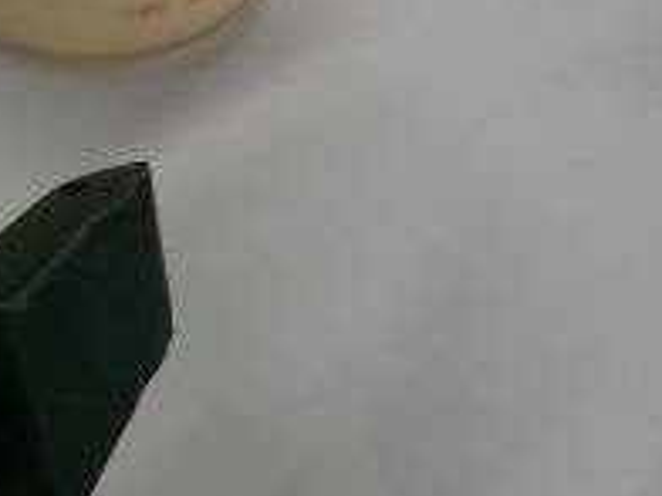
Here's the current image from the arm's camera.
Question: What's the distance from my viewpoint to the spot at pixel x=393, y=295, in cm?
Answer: 18.0

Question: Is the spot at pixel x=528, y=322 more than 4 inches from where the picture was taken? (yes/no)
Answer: Yes

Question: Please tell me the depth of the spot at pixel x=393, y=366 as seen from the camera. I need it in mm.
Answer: 169

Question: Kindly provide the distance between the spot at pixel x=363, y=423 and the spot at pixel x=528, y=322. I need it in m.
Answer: 0.049

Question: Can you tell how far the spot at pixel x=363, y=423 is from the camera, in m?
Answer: 0.161

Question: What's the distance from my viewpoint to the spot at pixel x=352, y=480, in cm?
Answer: 15.4

